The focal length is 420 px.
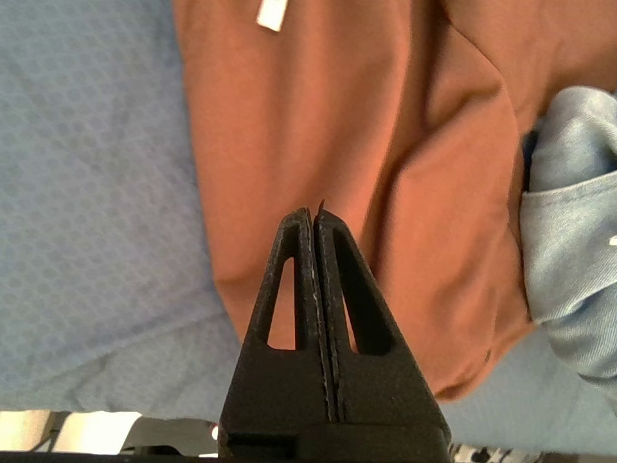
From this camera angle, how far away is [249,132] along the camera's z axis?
22.6 cm

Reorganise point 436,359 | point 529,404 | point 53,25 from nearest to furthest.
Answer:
point 53,25 < point 436,359 < point 529,404

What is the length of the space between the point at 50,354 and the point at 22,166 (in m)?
0.101

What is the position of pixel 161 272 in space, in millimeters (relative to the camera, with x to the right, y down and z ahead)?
(-83, 23, 230)

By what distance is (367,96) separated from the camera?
23.5 cm

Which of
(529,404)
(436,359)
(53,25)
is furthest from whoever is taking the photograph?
(529,404)

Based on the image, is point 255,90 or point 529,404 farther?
point 529,404

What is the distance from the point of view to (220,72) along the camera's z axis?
0.699ft

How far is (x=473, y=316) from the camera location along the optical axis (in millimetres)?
319

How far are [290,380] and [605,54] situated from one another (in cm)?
38.4

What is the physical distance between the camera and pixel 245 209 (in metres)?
0.233

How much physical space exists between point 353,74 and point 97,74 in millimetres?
133

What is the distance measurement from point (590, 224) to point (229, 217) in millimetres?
260

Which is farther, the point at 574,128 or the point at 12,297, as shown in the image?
the point at 574,128

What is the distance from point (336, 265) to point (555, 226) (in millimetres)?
277

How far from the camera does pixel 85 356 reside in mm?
221

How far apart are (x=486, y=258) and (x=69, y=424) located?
0.598 m

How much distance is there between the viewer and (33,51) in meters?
0.184

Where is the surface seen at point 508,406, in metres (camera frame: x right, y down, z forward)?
(0.187, 0.164, 0.406)

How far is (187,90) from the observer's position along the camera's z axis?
0.212 meters

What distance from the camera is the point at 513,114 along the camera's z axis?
0.280 meters

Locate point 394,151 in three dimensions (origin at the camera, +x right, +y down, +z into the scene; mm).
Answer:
(52, -49, 262)

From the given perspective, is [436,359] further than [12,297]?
Yes
